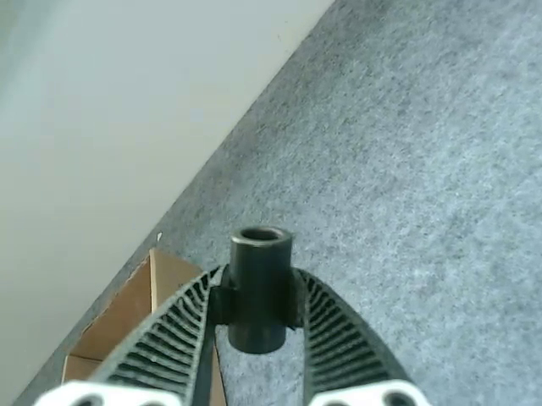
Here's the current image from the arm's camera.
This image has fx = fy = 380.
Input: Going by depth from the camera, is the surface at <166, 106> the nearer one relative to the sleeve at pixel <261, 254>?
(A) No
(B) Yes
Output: A
